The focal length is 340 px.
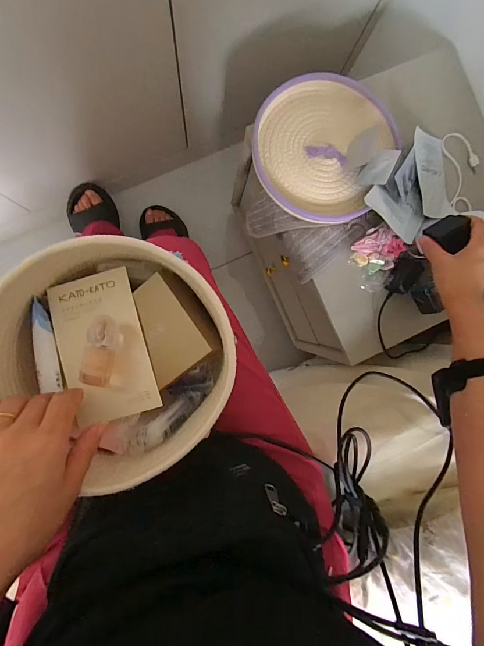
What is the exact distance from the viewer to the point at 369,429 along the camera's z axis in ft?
1.565

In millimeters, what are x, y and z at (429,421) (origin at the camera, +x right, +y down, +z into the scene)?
(243, 127, 439)

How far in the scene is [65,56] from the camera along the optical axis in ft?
2.013

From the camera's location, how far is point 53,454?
234 millimetres

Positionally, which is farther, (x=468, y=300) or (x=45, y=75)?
(x=45, y=75)

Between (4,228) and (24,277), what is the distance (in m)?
0.824

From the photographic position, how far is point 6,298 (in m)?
0.276

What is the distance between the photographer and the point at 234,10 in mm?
527

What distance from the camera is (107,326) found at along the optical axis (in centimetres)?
32.3

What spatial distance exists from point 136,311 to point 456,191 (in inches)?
21.39

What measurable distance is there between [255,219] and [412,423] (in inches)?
15.74

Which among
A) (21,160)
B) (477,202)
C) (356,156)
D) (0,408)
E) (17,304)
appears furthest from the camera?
(21,160)

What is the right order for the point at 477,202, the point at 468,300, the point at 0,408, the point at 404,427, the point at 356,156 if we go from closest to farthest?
the point at 0,408 → the point at 468,300 → the point at 404,427 → the point at 356,156 → the point at 477,202

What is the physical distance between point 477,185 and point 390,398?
412 millimetres

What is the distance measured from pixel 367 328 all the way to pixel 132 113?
26.00 inches

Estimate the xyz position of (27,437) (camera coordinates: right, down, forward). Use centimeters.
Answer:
(-14.9, 7.9, 23.5)

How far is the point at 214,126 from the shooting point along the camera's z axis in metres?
0.765

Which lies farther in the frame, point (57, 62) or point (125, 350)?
point (57, 62)

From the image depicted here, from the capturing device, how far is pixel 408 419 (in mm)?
455

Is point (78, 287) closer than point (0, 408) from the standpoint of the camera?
No

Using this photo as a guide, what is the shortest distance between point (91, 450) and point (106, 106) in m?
0.721

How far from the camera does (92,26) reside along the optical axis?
60.2 cm

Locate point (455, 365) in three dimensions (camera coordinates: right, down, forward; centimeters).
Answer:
(23.6, 4.7, 37.4)
